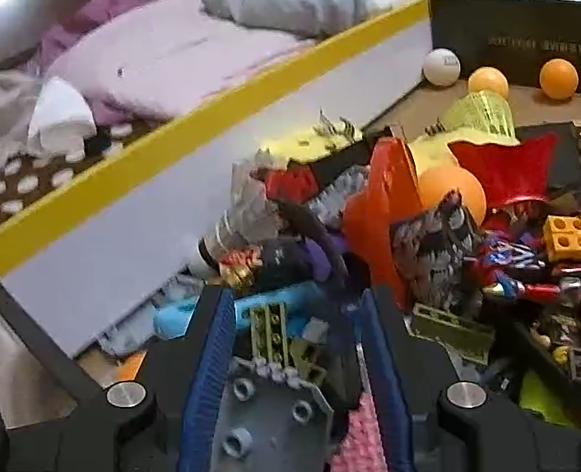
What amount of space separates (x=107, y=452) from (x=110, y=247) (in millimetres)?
216

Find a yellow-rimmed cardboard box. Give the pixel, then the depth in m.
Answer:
(169,144), 0.292 m

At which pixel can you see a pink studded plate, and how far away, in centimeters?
[366,465], 14.1 centimeters

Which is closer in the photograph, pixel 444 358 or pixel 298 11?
pixel 444 358

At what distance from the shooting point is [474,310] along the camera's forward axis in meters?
0.175

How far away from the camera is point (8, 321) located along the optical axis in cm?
16.2

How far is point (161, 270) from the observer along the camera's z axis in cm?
30.0

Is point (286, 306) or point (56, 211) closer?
point (286, 306)

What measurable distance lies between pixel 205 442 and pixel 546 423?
0.061 meters

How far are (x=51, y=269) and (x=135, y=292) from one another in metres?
0.056

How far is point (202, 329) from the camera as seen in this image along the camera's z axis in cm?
10.3

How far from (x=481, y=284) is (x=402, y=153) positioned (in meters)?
0.062

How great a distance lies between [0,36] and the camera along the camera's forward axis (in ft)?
2.200

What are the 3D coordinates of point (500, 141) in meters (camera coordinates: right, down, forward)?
(0.112, -0.048, 0.249)

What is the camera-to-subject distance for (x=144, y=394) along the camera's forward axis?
3.27 inches

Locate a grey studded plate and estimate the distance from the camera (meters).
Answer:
[271,428], 0.164 meters

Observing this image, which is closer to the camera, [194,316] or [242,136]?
[194,316]

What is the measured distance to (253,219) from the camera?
26.3 centimetres

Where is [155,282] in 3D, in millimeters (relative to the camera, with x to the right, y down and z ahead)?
(-81, 29, 297)

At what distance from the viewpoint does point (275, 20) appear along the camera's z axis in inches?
26.72
